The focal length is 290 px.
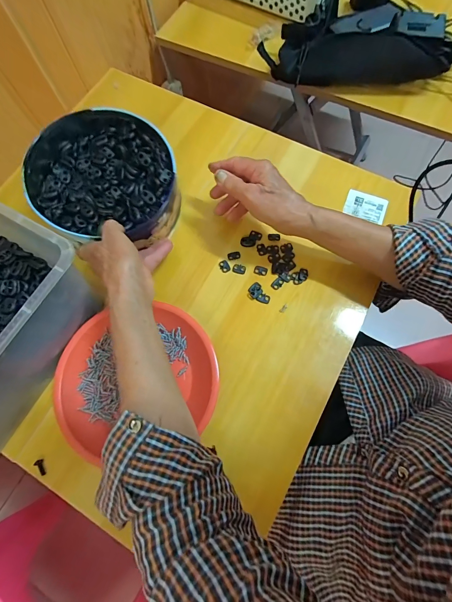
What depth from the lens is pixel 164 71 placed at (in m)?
0.663

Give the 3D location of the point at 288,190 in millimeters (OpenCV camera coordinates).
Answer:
(71, -127, 335)

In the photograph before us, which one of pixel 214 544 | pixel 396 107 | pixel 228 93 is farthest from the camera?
pixel 228 93

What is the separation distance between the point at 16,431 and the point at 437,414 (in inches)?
19.37

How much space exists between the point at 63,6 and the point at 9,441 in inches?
23.92

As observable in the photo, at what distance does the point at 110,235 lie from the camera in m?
0.324

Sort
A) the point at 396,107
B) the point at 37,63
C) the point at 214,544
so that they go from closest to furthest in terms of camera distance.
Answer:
1. the point at 214,544
2. the point at 37,63
3. the point at 396,107

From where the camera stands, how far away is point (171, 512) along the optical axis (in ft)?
0.731

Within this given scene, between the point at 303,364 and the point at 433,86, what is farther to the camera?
the point at 433,86

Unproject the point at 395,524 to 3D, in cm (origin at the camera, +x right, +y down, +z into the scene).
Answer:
(15.0, 19.9, 26.0)

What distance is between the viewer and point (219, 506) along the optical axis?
24.1 centimetres

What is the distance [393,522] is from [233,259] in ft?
1.093

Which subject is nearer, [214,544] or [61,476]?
[214,544]

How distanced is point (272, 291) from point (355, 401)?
0.594 feet

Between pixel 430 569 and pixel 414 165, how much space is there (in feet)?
3.880

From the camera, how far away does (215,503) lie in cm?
24.2

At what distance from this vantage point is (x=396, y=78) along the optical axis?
0.495 meters

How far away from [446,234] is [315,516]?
0.348 meters

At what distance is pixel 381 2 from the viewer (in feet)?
1.731

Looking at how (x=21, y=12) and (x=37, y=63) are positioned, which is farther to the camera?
(x=37, y=63)

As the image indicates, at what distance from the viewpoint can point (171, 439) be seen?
25.1 centimetres

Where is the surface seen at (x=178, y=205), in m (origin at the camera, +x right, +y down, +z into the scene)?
(-0.067, -0.134, 0.412)

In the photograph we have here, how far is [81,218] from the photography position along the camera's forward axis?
1.237 ft
